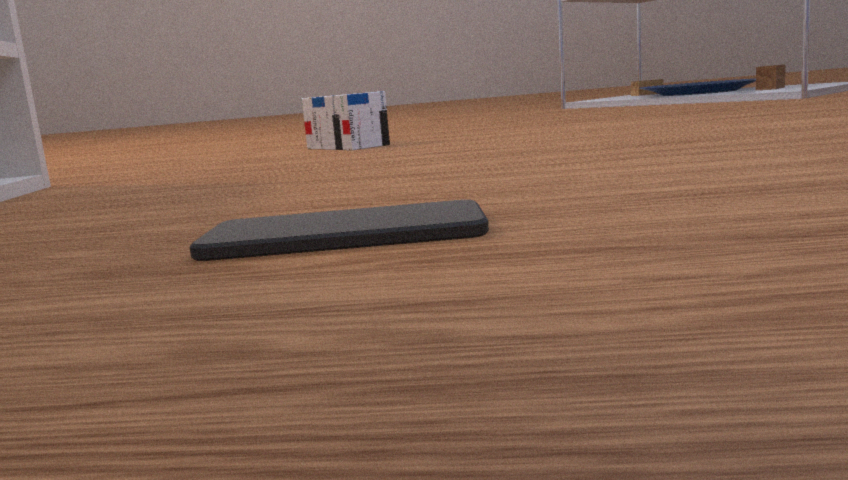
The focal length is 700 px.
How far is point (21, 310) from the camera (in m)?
0.273
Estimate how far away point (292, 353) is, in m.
0.202
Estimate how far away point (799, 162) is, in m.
0.484
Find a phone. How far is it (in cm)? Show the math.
Location: (341, 230)
Opposite edges: (193, 242), (486, 217)
Size in the image = √((486 - 193)² + (242 - 217)²) = 294 px
True size ≈ 14.2 cm
Distance from the camera = focal length × true size / size in the image = 700 × 14.2 / 294 = 33.8 cm
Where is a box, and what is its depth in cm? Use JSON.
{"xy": [346, 121], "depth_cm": 92.0}
